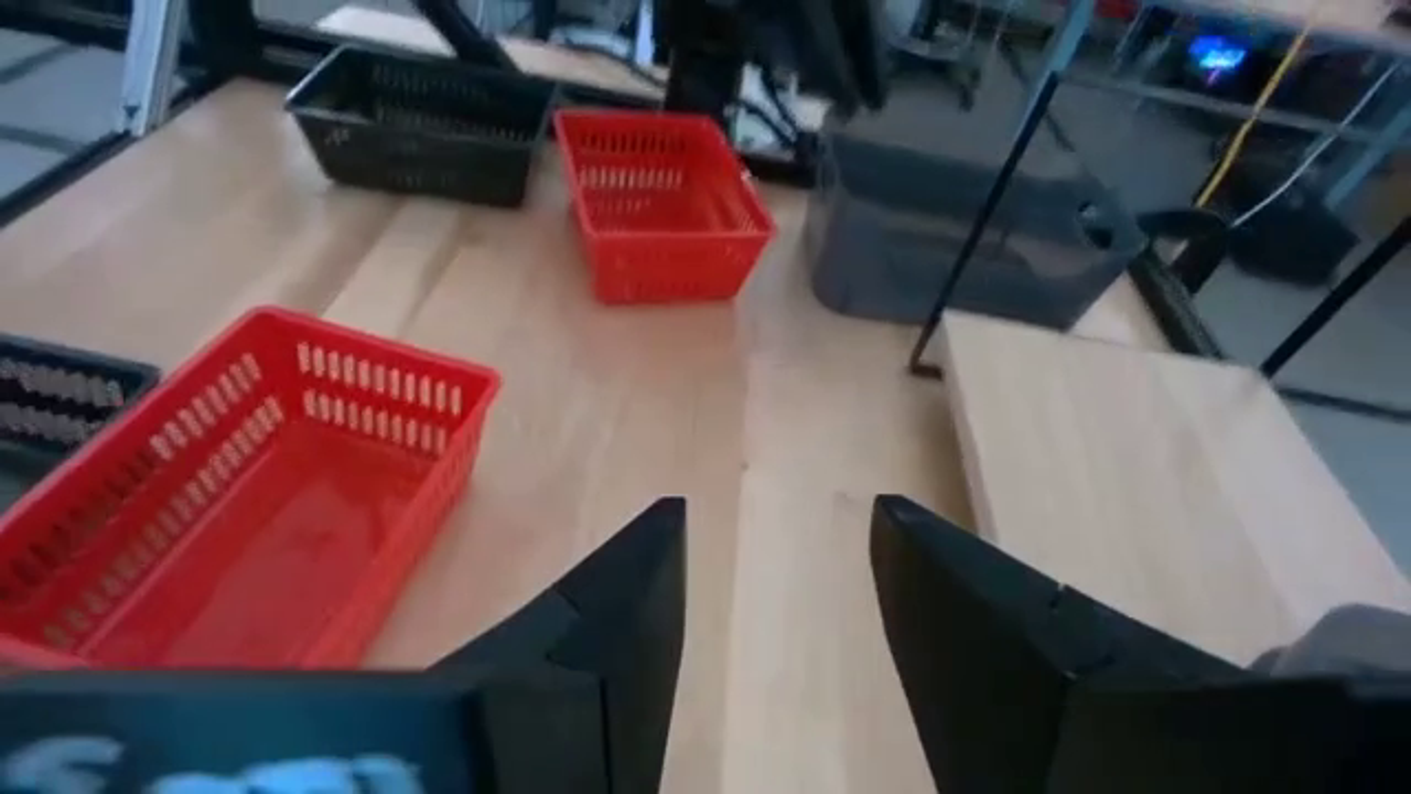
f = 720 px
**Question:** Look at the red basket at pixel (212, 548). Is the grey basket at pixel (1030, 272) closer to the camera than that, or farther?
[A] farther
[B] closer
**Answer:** [A] farther

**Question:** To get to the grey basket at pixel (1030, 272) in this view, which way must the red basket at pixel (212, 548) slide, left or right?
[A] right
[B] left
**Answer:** [A] right

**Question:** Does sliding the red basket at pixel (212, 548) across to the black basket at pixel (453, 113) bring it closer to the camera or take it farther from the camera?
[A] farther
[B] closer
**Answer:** [A] farther

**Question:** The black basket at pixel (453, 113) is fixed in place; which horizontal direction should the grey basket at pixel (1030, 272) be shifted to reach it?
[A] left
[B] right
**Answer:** [A] left

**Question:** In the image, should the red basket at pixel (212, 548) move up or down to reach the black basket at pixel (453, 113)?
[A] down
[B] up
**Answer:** [B] up

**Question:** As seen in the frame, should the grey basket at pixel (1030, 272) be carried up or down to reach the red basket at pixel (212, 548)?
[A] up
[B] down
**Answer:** [B] down

